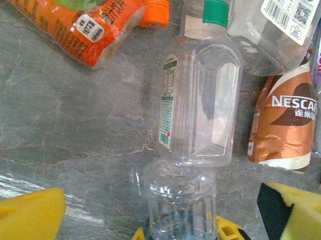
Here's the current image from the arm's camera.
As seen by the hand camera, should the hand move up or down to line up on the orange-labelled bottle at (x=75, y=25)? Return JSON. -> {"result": "up"}
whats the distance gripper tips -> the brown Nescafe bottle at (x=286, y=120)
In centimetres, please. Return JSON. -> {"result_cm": 16.6}
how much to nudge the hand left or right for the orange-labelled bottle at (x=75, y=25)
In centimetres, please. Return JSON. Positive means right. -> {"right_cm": -4.9}
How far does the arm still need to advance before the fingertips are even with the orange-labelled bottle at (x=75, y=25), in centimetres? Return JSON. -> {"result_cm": 5.3}
